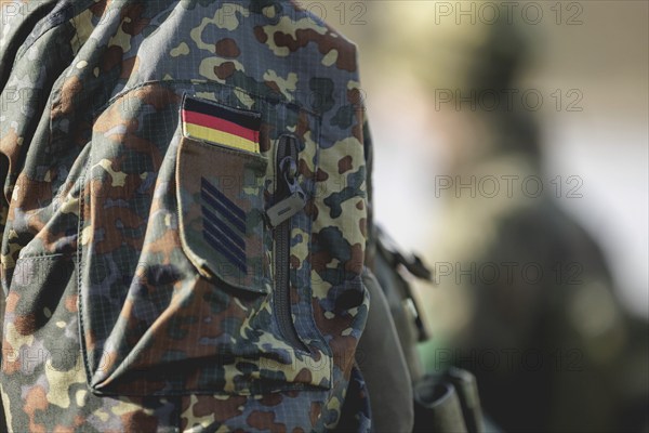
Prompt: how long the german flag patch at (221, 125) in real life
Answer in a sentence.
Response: My estimate is 53 millimeters.

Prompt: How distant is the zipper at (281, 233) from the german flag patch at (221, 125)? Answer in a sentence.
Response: The distance is about 83 millimeters.

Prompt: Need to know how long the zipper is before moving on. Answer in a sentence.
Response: That's around 134 millimeters.

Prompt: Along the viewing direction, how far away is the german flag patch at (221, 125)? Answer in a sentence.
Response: The german flag patch at (221, 125) sits about 901 millimeters away.

